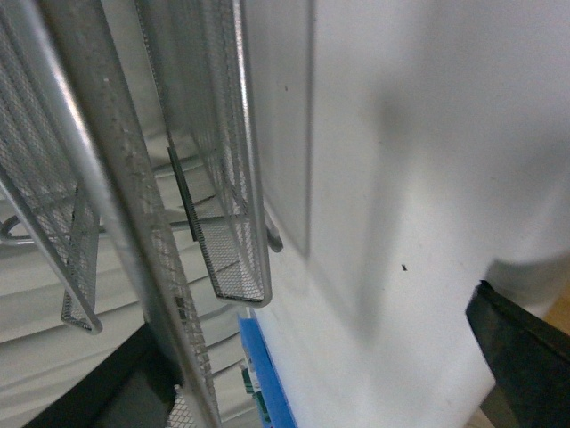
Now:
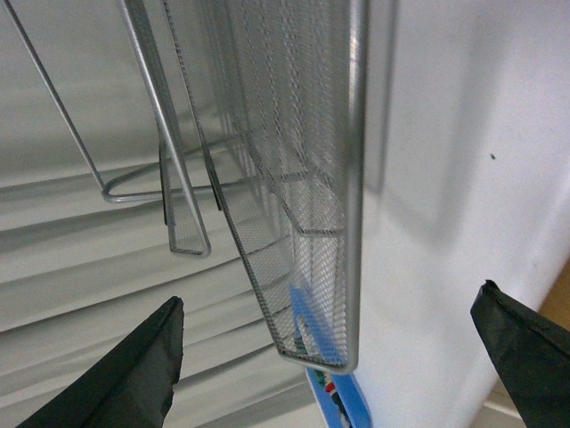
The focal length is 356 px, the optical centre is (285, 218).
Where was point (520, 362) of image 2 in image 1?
on the gripper
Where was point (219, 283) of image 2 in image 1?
hidden
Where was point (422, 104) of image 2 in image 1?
[338, 182]
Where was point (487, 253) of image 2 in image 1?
[402, 366]
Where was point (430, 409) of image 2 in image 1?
out of view
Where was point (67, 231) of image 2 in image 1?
out of view
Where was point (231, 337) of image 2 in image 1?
hidden
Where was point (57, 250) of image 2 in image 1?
out of view
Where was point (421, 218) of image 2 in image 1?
[343, 300]
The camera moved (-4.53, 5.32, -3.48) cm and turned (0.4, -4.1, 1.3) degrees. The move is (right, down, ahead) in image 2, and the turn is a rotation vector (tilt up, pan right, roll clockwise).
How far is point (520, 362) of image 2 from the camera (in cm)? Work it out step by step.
Same point in image 1: it moves with the camera, so can't triangulate
Estimated depth: about 8.2 cm
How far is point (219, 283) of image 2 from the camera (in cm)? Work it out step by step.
Same point in image 1: hidden, so can't triangulate
Estimated depth: about 72.1 cm
